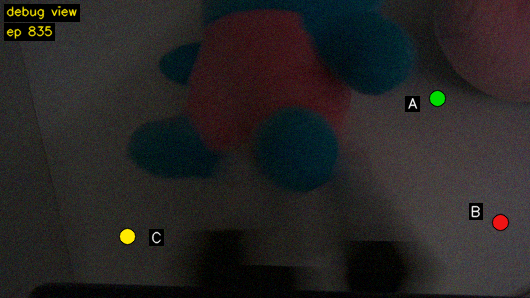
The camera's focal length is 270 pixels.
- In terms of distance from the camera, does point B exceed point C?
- No
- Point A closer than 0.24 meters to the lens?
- Yes
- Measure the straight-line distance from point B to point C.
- 0.219 meters
